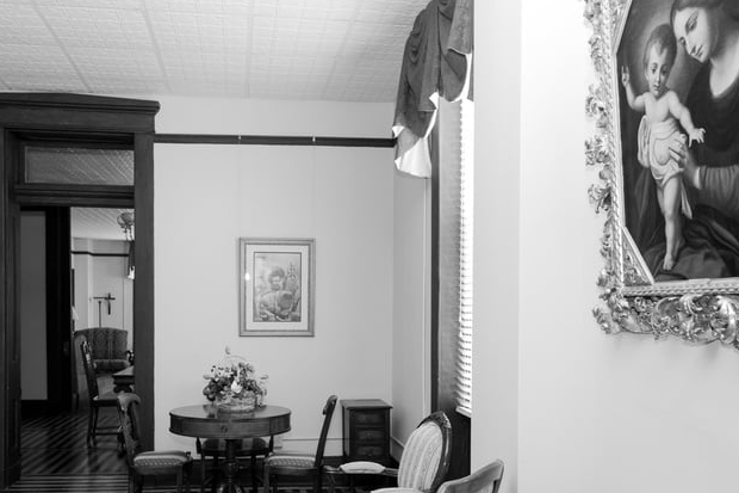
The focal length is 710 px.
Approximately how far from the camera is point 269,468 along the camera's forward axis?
5.21m

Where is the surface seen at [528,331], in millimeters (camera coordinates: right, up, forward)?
(615, -339, 2791)

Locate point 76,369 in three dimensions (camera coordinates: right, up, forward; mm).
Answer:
(-5020, -2105, 11631)

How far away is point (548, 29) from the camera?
291 centimetres

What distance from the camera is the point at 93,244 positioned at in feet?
51.7

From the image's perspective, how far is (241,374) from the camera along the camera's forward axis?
552 cm

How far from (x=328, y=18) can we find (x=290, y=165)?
2.06 metres

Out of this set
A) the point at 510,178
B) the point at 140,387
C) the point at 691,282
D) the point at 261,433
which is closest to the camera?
the point at 691,282

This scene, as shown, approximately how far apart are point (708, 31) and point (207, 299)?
5449 millimetres

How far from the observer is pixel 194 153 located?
684 cm

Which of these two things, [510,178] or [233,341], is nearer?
[510,178]

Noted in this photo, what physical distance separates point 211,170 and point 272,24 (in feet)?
6.51

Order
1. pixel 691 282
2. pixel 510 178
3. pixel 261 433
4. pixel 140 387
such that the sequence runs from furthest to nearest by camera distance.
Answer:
pixel 140 387
pixel 261 433
pixel 510 178
pixel 691 282

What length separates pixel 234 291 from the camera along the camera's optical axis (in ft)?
22.3

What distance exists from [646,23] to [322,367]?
5.08 metres

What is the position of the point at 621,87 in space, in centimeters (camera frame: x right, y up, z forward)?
(82, 51, 245)

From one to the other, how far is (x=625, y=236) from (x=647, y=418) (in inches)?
23.7

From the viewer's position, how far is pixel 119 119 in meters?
6.72

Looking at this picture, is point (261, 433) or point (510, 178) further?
point (261, 433)

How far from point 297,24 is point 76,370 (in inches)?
339

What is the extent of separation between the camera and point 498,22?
3.17 metres

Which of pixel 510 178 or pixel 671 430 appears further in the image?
pixel 510 178

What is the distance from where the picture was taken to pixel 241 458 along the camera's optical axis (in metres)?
6.30
